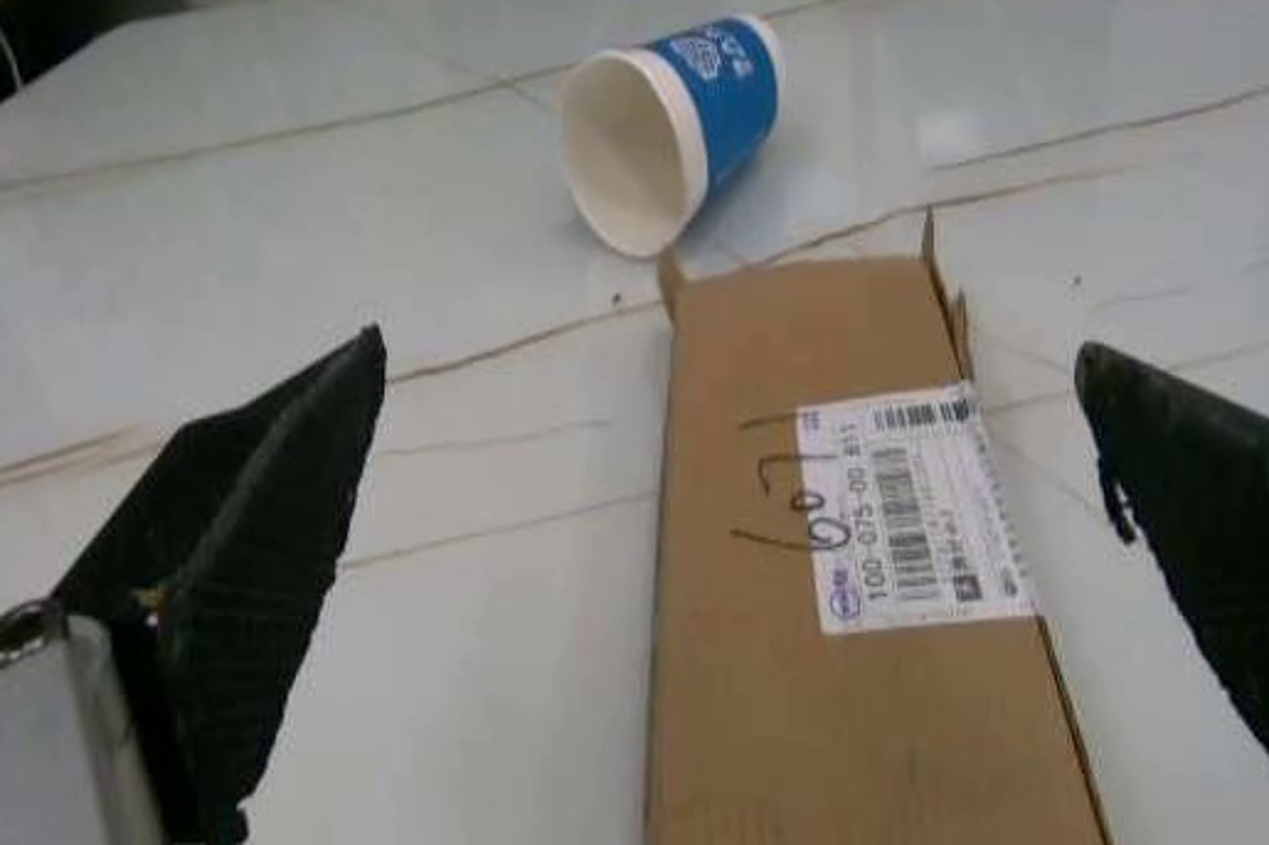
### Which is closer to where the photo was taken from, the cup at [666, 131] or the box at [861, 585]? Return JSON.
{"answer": "box"}

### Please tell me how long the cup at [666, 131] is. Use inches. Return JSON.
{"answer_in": 4.7}

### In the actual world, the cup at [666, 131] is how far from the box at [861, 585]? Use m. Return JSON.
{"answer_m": 0.230}

